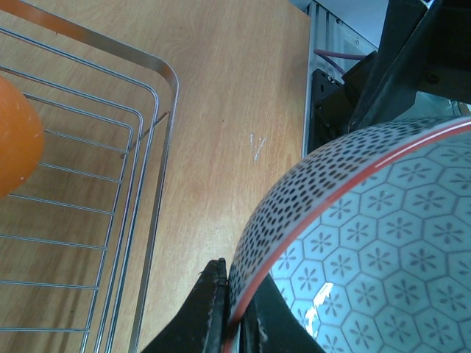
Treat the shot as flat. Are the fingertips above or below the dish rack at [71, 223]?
below
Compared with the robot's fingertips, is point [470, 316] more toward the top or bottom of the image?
bottom
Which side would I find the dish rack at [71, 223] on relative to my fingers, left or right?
left
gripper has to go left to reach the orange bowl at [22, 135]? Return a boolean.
true
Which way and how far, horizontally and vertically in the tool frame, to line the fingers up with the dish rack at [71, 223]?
left by 14.5 cm, down by 7.7 cm
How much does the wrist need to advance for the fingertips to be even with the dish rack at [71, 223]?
13.3 cm
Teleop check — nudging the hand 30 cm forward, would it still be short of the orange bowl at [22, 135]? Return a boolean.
false
